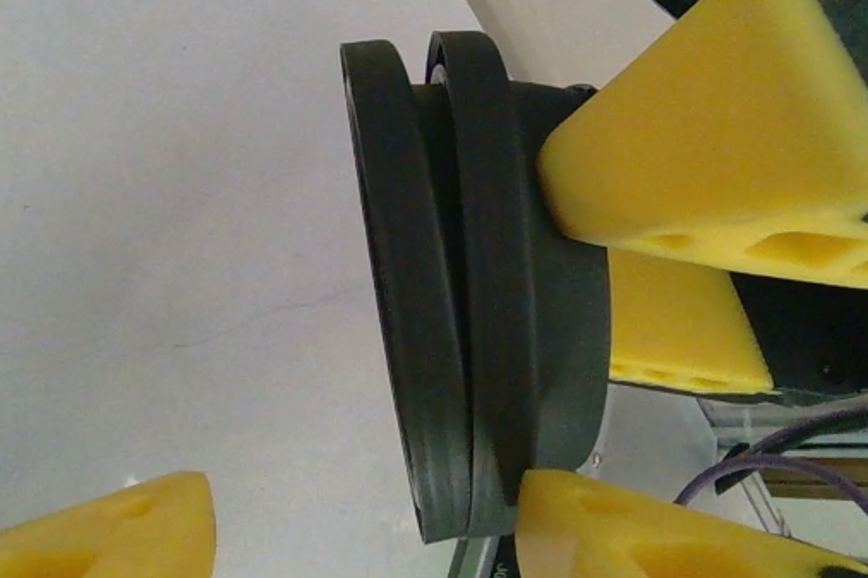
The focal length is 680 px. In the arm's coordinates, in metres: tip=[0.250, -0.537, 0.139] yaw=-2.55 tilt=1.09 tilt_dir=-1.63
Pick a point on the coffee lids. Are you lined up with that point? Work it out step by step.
Coffee lids: pixel (491, 289)
Going straight down, the gripper lands at: (14, 499)
Error right in the picture ≈ -0.002 m
Error up in the picture ≈ 0.026 m
Picture right, in the arm's axes = (cos(yaw), sin(yaw)) = (cos(-2.55), sin(-2.55)) = (-0.830, -0.558)
Picture up, in the arm's axes = (-sin(yaw), cos(yaw)) = (0.558, -0.830)
Move = error right · picture right + error up · picture up = -0.002 · (-0.830, -0.558) + 0.026 · (0.558, -0.830) = (0.016, -0.020) m
Target = tip + move = (0.250, -0.537) + (0.016, -0.020) = (0.266, -0.557) m
Distance to move = √(0.016² + (-0.020)²) = 0.026 m
Lined up (within 0.02 m)? 0.026 ≥ 0.02, so no
